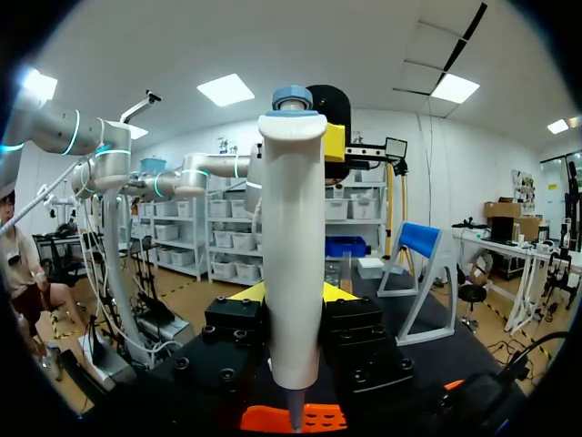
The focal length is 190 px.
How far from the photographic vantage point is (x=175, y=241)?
9.212 ft

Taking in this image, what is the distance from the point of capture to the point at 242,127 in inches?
116.31

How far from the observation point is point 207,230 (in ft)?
8.53

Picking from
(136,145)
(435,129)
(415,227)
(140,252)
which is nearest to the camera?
(415,227)

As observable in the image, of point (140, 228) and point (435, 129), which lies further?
point (140, 228)

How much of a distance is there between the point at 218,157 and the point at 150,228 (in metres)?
3.26

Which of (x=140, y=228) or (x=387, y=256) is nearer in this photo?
(x=387, y=256)

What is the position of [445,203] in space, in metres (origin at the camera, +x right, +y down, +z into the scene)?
(2.312, -0.138, 2.289)

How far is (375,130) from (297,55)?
1609 mm

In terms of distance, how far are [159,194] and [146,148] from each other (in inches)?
173.20

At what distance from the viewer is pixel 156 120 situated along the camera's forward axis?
97.32 inches

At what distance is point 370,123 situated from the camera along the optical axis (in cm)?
252.8

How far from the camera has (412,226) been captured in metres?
0.49

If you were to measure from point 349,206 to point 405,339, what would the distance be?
192.4 centimetres

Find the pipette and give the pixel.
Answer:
(293, 228)

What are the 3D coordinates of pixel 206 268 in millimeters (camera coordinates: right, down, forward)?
(-1411, 891, 2765)

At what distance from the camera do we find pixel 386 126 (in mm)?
2474

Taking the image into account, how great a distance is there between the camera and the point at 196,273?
8.387 feet
